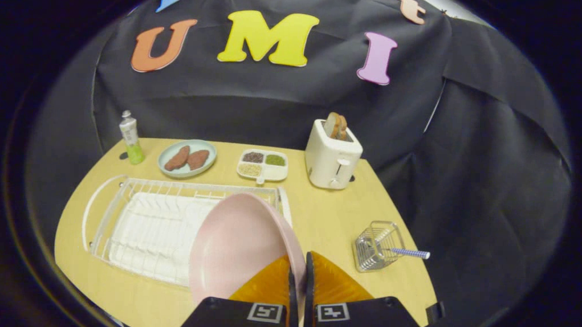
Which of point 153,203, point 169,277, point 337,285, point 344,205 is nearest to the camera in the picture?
point 337,285

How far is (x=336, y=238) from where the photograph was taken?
400 mm

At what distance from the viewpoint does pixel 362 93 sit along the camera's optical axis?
27.10 inches

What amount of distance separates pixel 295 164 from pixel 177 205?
1.407 ft

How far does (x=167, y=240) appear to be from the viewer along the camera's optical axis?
0.961 ft

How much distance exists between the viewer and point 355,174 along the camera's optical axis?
679mm

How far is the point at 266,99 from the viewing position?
0.686m

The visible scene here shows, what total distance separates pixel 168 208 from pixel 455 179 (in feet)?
3.539

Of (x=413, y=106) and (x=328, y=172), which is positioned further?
(x=413, y=106)

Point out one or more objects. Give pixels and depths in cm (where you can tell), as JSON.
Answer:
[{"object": "wooden table", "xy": [326, 217], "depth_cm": 45.9}, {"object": "pink plate", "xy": [235, 246]}, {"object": "green bottle", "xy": [131, 138]}, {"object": "blue patterned handle", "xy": [411, 252], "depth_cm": 23.8}, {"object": "white wire dish rack", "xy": [143, 229]}, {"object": "small wire basket", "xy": [377, 246]}]

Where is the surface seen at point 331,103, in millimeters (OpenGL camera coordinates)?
(162, 289, -712)

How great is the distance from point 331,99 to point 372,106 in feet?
0.641

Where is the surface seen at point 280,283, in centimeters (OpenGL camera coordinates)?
(-0.8, -8.3, -8.9)

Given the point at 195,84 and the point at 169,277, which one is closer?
the point at 169,277

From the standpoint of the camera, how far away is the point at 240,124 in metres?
0.736

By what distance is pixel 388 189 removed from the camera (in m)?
1.031

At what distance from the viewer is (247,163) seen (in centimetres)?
60.8

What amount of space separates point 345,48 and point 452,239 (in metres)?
1.052
